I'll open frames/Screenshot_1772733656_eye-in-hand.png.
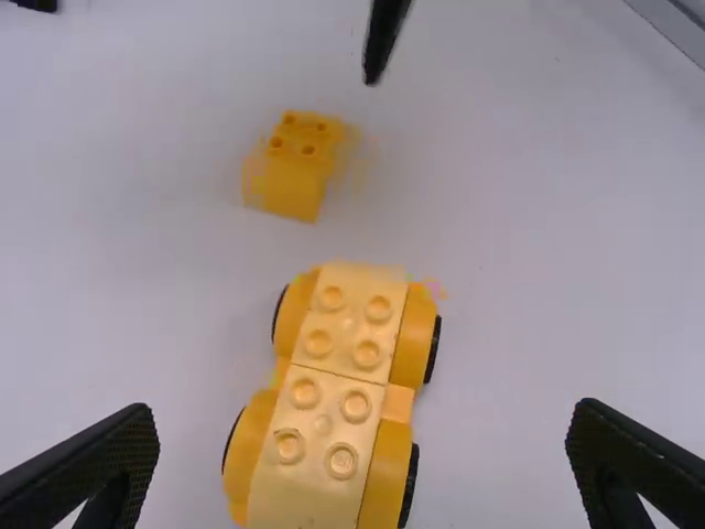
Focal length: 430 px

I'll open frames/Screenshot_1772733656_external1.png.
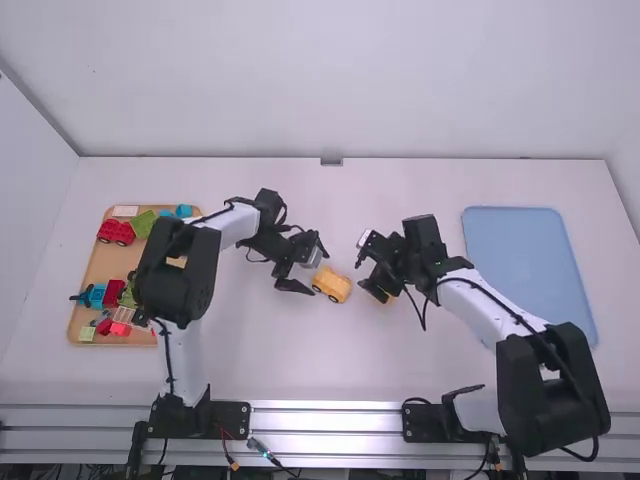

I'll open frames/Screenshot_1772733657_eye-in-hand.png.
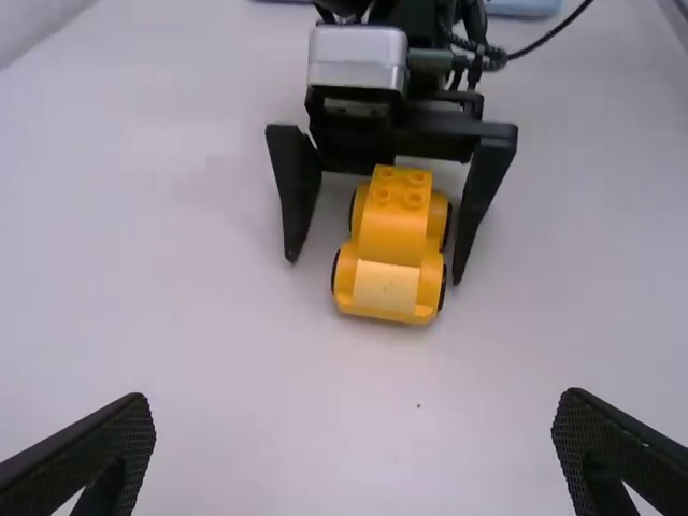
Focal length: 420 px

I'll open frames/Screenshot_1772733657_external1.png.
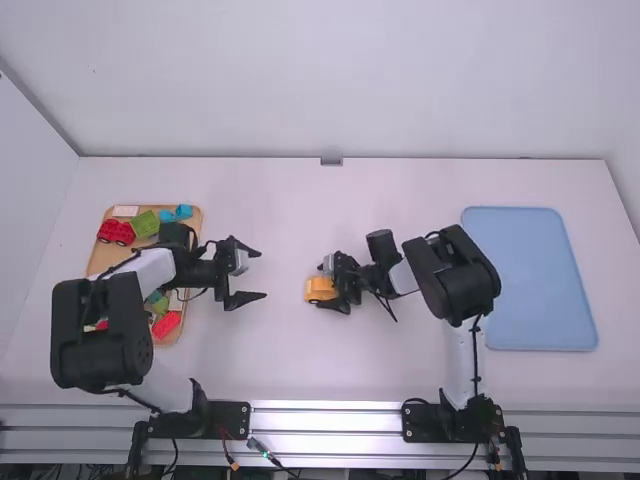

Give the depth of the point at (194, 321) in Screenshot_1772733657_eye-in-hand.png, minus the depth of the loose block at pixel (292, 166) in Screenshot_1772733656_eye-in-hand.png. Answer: 3.4 centimeters
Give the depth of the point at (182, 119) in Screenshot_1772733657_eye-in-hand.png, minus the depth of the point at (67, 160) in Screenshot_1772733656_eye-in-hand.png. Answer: 11.8 centimeters
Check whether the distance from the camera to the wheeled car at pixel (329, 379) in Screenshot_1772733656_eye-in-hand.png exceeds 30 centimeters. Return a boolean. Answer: false
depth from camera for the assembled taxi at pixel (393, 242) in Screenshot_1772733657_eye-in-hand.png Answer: 20.6 centimeters
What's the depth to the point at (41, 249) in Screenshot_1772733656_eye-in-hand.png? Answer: 20.5 centimeters
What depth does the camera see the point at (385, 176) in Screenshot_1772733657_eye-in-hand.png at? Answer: 22.0 centimeters
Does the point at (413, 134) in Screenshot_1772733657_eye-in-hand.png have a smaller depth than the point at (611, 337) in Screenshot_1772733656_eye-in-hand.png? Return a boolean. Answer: false
